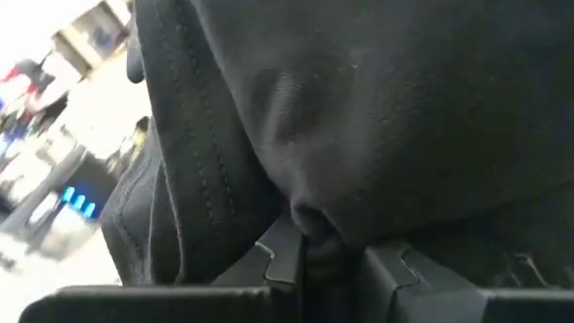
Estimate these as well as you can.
Report the depth value at the surface at [59, 149]. Answer: ~321.3 cm
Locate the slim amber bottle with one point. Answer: Not found
